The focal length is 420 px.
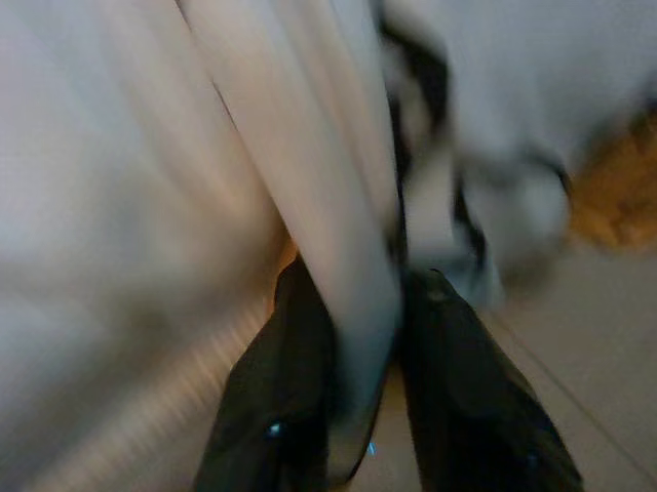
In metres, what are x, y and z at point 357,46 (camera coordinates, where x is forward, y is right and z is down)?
(0.074, 0.004, -0.036)

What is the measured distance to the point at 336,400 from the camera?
0.239 feet

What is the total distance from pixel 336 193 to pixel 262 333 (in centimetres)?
2.5

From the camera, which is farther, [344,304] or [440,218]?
[440,218]

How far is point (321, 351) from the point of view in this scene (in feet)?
0.205

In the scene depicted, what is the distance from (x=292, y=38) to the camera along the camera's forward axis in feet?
0.224

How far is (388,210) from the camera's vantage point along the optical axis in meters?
0.079

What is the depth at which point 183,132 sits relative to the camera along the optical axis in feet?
0.251

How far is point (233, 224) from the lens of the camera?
8.0cm

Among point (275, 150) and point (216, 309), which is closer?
point (275, 150)

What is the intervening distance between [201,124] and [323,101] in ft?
0.078

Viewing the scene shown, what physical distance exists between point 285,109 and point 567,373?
70.2 centimetres

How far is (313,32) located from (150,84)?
0.031m

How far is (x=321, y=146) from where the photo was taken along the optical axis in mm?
68

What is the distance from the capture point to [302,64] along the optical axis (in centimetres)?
6.8

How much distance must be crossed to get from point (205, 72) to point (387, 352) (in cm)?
5.9

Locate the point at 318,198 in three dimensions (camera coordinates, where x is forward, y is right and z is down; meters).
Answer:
(0.067, -0.002, -0.008)

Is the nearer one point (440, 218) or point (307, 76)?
point (307, 76)

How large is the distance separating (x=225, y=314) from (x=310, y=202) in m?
0.036

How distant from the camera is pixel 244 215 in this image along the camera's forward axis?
8.0 centimetres

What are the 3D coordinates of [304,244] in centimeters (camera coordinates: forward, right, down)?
(6.9, -0.5, 0.0)
